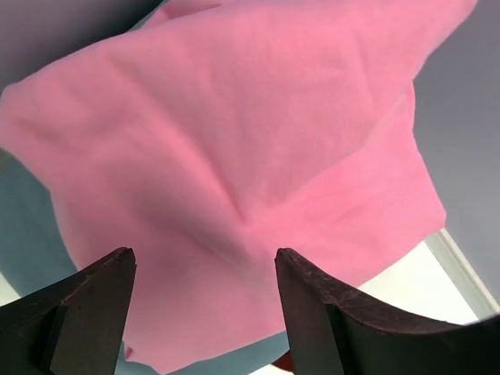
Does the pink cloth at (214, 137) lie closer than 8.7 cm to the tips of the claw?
Yes.

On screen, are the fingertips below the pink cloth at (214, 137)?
Yes.

